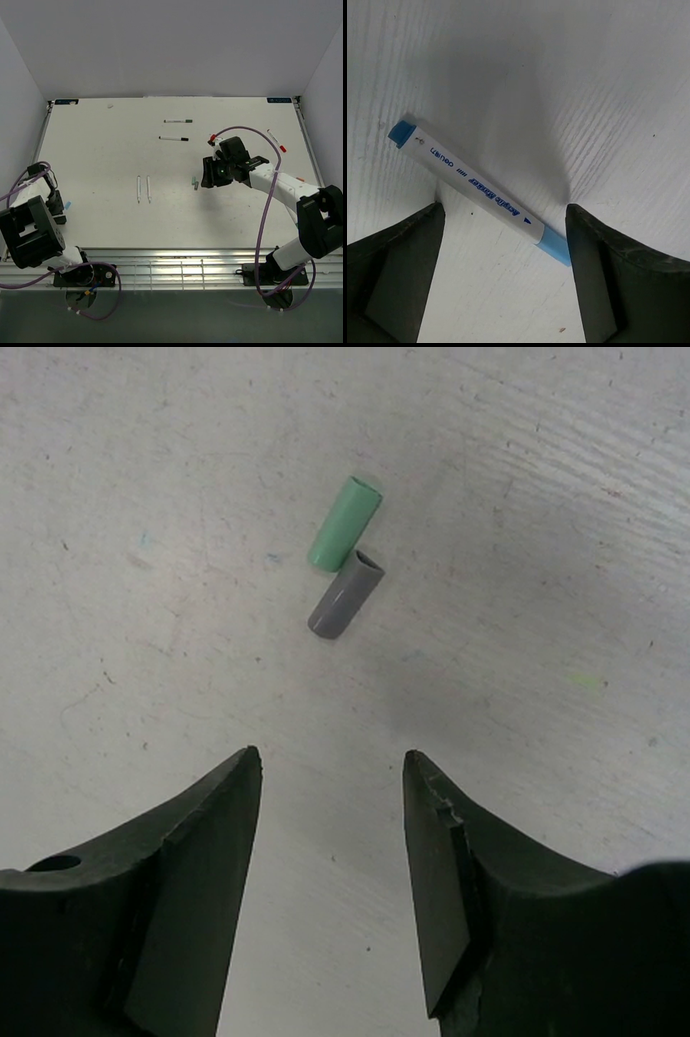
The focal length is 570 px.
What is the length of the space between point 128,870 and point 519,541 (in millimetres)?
150

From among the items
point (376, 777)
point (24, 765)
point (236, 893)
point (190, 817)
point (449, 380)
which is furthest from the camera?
point (24, 765)

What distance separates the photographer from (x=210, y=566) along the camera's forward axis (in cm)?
21.4

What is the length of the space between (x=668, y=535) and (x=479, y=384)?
72 millimetres

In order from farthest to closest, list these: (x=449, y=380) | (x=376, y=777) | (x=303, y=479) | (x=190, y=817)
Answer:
(x=376, y=777) → (x=303, y=479) → (x=449, y=380) → (x=190, y=817)

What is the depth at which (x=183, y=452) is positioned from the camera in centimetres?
20.6

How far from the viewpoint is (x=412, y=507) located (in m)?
0.18

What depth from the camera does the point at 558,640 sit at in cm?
17.9

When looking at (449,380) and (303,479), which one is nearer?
(449,380)

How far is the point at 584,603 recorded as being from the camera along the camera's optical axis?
0.17 metres

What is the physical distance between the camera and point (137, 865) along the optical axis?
0.243 feet

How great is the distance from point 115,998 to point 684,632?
172 mm

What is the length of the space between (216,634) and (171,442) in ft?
0.23

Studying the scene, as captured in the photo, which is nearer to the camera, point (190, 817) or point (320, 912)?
point (190, 817)

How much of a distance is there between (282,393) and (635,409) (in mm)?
109

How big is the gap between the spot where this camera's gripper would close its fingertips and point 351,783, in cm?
7.2

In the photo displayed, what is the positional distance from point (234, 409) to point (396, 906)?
0.20 metres

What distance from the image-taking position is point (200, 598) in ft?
0.72

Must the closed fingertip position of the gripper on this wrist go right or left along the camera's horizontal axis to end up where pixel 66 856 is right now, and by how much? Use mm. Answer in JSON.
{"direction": "left", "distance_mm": 36}

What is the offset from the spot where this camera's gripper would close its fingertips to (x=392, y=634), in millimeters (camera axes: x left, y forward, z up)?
(-21, 48, 39)

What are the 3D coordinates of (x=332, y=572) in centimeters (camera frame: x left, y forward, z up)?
(0.4, 19.4, 4.1)

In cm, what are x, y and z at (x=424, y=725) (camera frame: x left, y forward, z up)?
(-2.9, 20.2, -1.2)

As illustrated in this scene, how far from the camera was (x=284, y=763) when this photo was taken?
227mm

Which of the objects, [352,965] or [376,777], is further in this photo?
[352,965]

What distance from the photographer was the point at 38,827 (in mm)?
287

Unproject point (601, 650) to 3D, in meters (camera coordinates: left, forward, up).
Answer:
(-0.081, 0.176, 0.013)

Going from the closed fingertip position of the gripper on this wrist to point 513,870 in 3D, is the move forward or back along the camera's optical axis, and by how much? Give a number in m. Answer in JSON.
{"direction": "back", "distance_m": 0.076}
